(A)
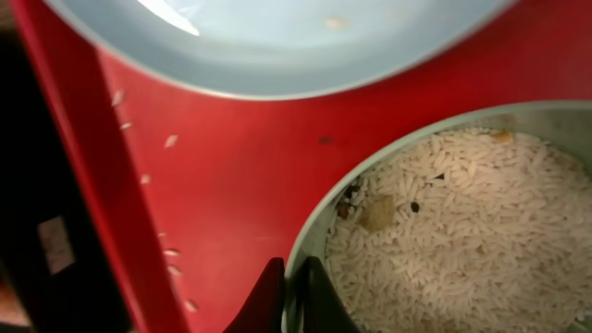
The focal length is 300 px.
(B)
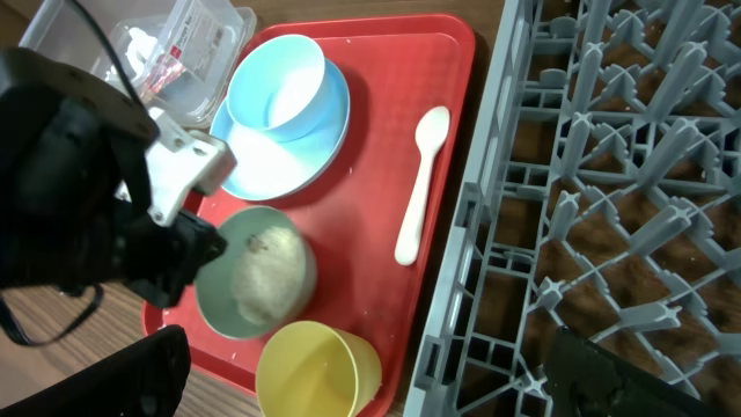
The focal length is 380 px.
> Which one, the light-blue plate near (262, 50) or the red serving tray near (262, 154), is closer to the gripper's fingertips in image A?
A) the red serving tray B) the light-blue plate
A
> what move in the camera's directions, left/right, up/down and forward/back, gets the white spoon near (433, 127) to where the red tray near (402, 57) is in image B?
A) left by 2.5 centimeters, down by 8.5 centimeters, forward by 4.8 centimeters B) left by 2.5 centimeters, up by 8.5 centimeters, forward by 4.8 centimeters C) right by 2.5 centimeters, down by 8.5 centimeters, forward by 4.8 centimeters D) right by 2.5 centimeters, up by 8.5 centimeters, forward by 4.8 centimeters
B
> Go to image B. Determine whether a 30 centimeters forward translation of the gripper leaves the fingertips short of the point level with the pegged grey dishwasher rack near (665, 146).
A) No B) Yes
A
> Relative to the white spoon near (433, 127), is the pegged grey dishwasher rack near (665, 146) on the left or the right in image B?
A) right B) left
A
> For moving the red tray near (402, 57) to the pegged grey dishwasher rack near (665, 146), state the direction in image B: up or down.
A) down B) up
A
